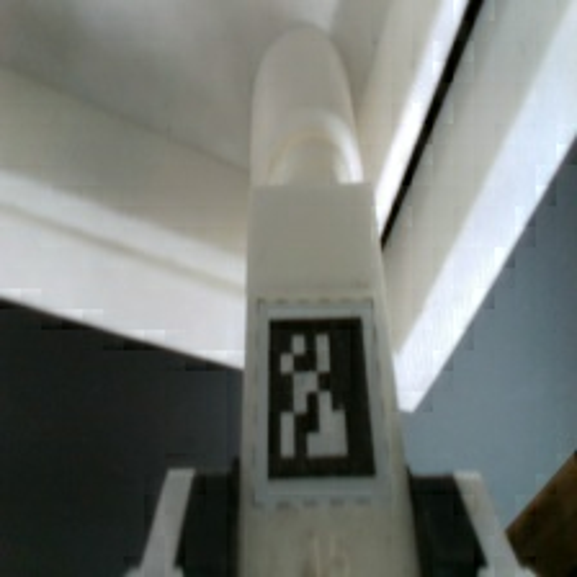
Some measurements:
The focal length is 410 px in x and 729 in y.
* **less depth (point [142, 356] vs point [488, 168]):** Point [488, 168]
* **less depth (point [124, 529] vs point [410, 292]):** Point [410, 292]
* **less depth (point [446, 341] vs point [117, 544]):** Point [446, 341]
